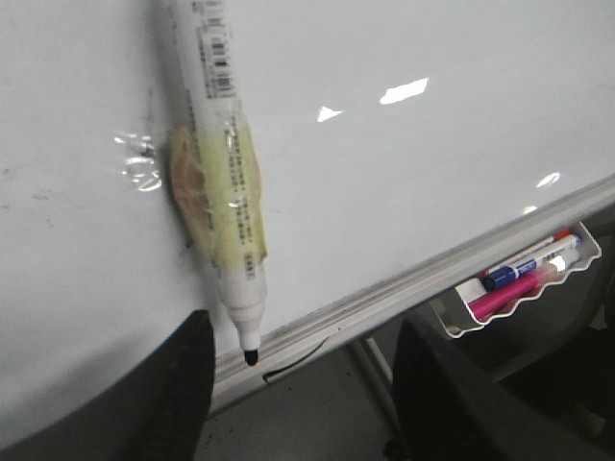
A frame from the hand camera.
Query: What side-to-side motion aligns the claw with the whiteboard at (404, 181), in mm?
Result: right by 45
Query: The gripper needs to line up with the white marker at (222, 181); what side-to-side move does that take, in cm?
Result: left by 2.5
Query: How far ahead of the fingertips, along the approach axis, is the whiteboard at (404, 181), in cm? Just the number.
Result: 10.8
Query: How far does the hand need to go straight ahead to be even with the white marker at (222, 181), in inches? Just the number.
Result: 1.6
